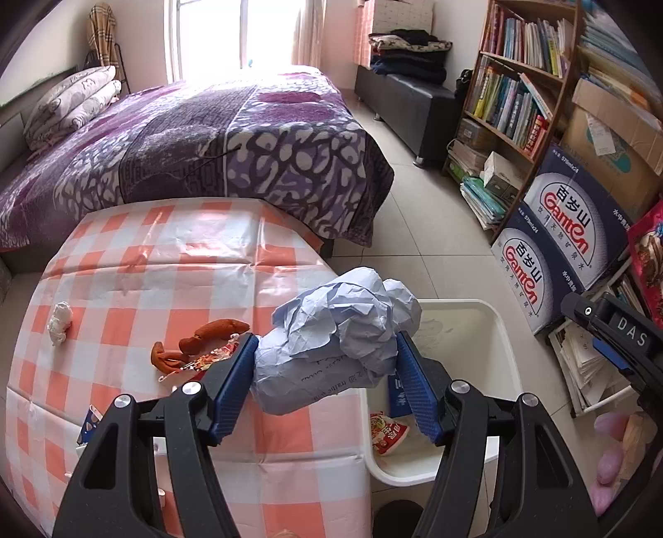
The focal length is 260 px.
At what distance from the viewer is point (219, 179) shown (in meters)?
0.44

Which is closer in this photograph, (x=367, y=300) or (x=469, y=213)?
(x=367, y=300)

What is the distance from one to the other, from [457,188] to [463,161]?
0.16 meters

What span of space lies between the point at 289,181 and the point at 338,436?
41.9 cm

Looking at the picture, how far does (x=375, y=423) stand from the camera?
39.5cm

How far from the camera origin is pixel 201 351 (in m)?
0.25

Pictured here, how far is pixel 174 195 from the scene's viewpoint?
0.43 meters

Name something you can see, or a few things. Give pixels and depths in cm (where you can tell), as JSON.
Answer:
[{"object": "red wrapper", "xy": [206, 358]}, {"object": "white bin", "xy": [503, 331], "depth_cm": 29.2}, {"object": "checked table", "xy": [145, 265], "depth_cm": 30.5}]

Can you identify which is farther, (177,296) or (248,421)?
(177,296)

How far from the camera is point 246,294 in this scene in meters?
0.30

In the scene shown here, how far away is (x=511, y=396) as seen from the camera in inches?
9.68

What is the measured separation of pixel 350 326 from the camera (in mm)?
97

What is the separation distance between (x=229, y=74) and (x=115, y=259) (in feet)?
4.53

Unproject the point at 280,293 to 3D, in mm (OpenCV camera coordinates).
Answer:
(-56, 24, 310)

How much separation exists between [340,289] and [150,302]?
11.55 inches

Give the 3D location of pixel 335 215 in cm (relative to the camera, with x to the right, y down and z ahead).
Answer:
(1.7, -11.0, 47.2)

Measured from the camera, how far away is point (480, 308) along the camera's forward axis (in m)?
0.32

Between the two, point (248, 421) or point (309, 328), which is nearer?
point (309, 328)
